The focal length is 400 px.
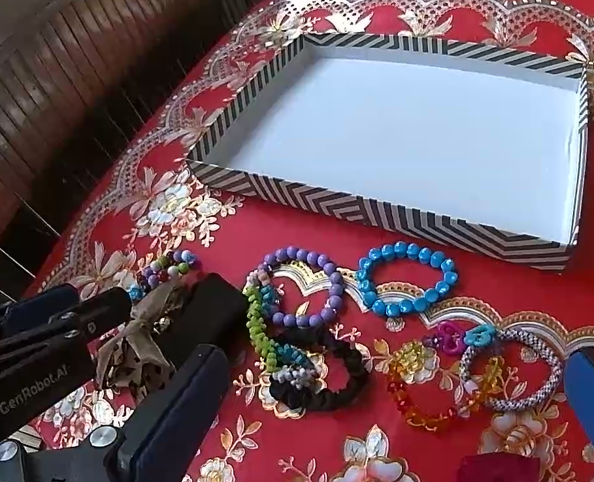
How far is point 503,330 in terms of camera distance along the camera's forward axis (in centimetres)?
22.6

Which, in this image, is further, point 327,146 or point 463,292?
point 327,146

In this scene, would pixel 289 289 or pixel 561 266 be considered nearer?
pixel 561 266

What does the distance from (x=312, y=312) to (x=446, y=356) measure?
0.319 feet

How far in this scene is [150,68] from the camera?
24.92 inches

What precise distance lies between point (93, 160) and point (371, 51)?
1.489 feet

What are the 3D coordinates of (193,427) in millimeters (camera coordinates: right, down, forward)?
(-29, 48, 96)

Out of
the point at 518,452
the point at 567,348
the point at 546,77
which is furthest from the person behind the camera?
the point at 546,77

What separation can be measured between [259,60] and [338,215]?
0.322m

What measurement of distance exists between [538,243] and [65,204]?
2.022 feet

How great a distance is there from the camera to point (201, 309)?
0.918 feet

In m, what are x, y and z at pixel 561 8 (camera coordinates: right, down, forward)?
(0.313, -0.300, 0.363)

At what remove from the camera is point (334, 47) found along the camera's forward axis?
44.2 centimetres

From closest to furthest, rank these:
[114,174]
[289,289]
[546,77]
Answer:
[289,289], [546,77], [114,174]

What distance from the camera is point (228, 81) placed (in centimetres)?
50.7

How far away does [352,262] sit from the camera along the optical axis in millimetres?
291

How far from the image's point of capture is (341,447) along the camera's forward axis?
0.727ft

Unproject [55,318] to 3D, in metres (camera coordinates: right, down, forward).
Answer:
(-0.110, 0.033, 0.155)

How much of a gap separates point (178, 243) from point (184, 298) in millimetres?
76

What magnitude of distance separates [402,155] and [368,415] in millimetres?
216

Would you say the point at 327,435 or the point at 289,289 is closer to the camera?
the point at 327,435

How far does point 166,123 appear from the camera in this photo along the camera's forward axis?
0.498 meters

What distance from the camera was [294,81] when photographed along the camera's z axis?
44.8cm
